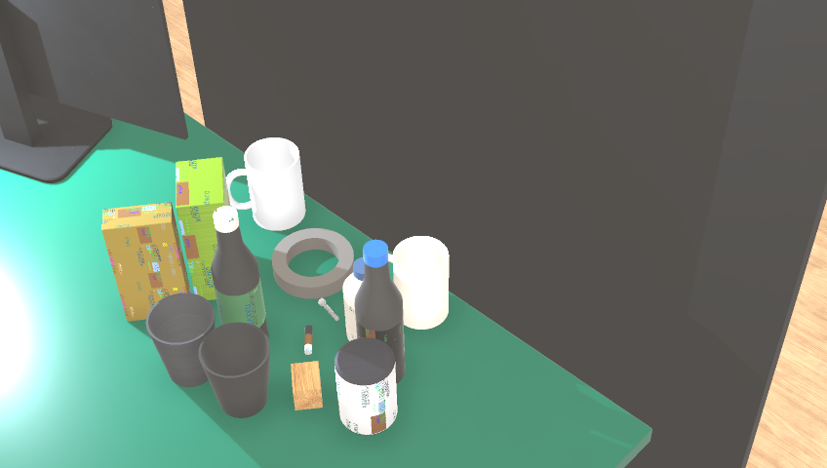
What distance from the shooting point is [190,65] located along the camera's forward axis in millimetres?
3370

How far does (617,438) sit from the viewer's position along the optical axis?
155.1cm

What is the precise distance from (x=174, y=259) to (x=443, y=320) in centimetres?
37.0

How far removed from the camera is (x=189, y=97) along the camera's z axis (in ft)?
10.744

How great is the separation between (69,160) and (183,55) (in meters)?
1.531

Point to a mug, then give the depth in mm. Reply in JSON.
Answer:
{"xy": [421, 289], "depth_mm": 1624}

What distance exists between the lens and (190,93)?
3286 mm

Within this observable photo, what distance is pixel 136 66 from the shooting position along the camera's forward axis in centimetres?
175.5

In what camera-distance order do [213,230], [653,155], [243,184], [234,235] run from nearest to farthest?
[234,235] → [213,230] → [653,155] → [243,184]

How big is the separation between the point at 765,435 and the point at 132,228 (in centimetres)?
145.4

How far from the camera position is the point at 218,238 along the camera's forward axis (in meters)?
1.530

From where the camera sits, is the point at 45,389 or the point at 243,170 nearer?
the point at 45,389

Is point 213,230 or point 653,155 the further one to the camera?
point 653,155

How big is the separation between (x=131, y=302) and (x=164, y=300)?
4.11 inches

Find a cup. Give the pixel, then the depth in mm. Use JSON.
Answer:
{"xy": [237, 358], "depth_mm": 1598}

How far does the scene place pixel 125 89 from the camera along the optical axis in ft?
5.899

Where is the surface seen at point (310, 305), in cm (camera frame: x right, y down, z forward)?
(-14.3, 9.9, 171.6)

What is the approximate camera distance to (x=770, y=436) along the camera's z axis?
8.141 feet

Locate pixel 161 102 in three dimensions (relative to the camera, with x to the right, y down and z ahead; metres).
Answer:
(-0.363, -0.189, 1.785)
